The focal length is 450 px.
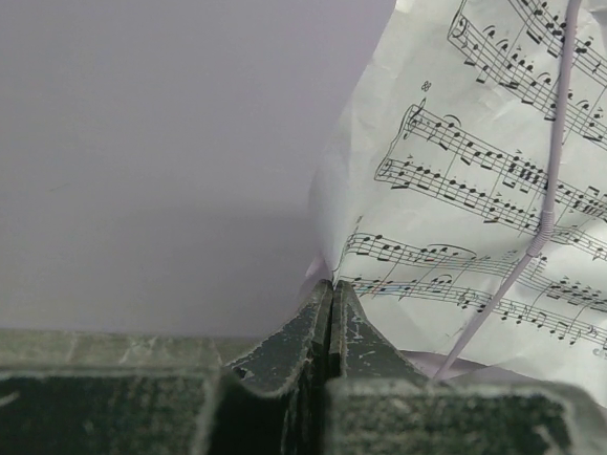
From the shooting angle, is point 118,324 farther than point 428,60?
Yes

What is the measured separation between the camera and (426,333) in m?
0.197

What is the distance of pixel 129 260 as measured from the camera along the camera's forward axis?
61.0cm

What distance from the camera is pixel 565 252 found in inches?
7.36

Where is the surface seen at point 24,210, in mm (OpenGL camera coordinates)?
(-305, 19, -532)

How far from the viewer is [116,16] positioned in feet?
1.467

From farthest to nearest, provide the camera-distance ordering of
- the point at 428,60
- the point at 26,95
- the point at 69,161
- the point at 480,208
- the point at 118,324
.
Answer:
the point at 118,324 > the point at 69,161 > the point at 26,95 > the point at 480,208 > the point at 428,60

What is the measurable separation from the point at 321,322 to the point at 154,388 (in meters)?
0.072

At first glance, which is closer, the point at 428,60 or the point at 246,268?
the point at 428,60

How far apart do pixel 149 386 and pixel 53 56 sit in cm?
50.3

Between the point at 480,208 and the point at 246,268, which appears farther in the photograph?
the point at 246,268

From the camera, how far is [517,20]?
142 millimetres

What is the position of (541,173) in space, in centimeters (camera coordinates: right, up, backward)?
(9.5, 2.2, -17.1)

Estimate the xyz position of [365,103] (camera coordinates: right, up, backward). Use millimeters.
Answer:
(20, 39, -142)

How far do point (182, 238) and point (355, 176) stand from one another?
0.499 meters

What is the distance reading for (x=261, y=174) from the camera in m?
0.596

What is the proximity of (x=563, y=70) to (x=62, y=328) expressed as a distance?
667mm

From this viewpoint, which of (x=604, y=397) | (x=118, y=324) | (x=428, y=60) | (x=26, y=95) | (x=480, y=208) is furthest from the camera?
(x=118, y=324)

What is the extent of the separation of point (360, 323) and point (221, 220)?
530 mm

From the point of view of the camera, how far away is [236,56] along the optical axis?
1.637 feet

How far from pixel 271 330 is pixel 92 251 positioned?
12.75 inches

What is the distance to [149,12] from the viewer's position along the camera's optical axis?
0.452 m

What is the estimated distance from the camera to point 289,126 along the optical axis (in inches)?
22.33
